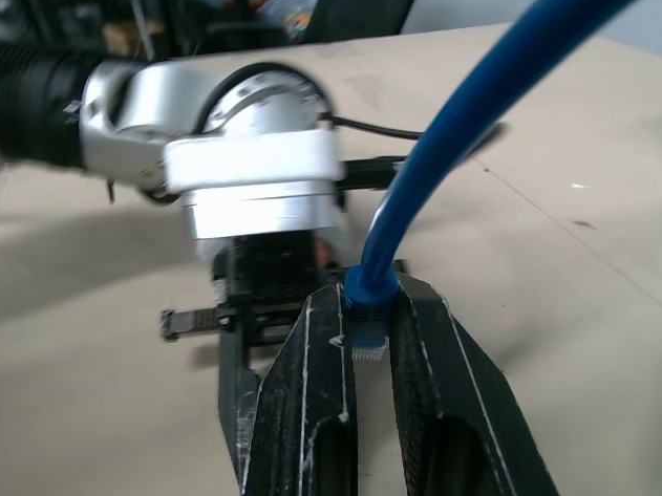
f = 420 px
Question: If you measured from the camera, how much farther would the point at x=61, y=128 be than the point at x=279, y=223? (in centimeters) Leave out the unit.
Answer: 4.7

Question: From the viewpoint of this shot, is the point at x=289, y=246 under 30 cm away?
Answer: yes

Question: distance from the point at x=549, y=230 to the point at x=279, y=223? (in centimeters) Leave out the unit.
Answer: 20.4

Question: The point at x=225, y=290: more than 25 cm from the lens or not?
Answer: no

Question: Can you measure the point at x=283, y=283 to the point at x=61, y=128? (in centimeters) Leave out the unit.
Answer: 13.1

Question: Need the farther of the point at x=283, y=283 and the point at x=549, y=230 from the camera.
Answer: point at x=549, y=230

